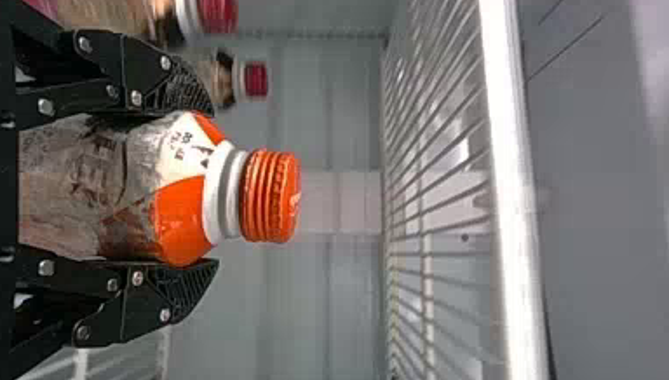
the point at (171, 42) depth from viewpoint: 0.25 m
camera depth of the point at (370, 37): 0.53 m
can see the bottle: Y
